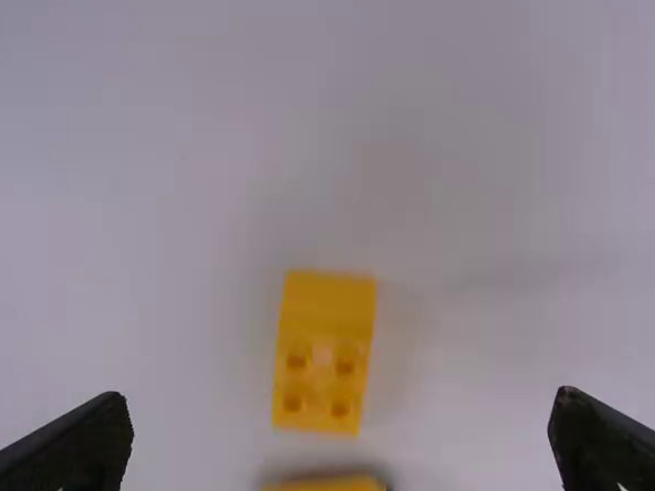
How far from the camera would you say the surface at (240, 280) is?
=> 16.3 cm
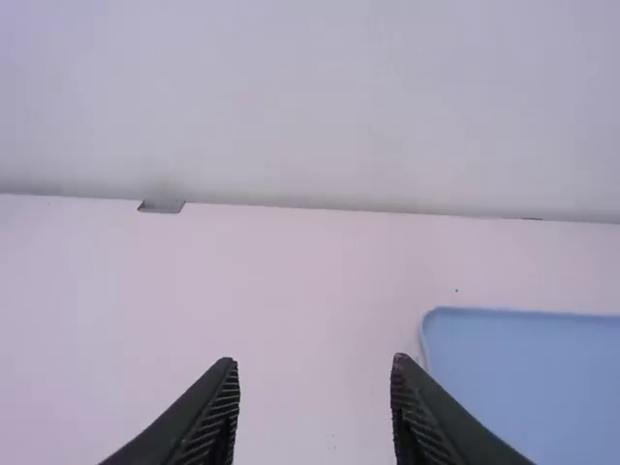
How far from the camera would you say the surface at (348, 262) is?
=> 47.8 cm
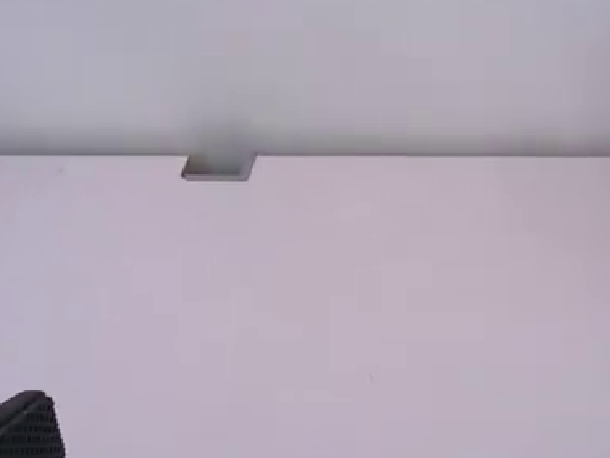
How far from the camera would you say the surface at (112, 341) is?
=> 47.7 cm
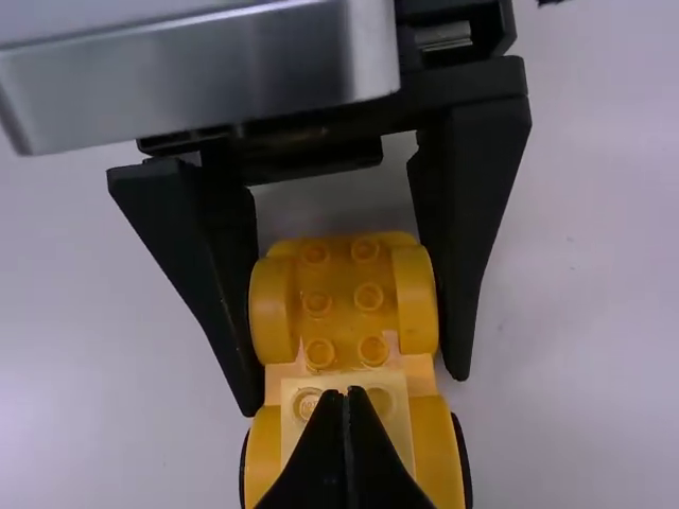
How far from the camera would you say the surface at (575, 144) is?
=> 16.3 cm
